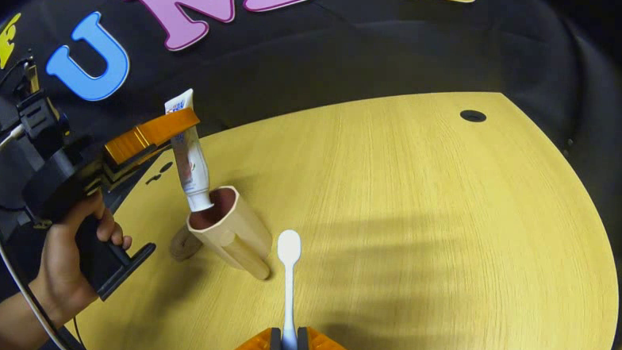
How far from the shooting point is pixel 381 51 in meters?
0.475

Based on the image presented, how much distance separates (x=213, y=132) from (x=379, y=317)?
0.715m

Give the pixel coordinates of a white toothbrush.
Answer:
(289, 277)

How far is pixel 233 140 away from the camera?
27.14 inches

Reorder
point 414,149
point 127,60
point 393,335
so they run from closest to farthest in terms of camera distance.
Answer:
point 393,335 < point 414,149 < point 127,60

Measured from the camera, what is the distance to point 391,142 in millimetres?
443

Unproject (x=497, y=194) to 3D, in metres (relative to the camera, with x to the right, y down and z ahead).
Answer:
(0.257, 0.014, 0.284)

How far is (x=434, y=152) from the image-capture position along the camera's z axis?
38.7 cm

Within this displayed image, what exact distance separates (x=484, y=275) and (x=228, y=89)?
658 millimetres

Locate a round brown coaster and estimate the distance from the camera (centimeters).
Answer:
[183,244], 40.2 centimeters

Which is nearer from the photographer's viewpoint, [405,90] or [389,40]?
[389,40]

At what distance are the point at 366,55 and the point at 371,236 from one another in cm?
42.9

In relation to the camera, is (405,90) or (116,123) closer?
(405,90)

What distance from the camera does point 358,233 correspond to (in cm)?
31.0

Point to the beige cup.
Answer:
(228, 228)

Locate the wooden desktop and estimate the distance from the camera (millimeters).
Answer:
(428, 230), 280 millimeters

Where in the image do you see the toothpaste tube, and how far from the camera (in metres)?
(190, 159), 0.267 metres

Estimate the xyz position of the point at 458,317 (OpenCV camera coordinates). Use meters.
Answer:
(0.154, 0.148, 0.184)

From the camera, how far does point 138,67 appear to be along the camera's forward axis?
0.496 m

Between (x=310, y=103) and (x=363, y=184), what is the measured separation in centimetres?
34.3

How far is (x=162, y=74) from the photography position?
529mm

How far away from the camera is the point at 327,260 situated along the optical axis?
29.2 cm
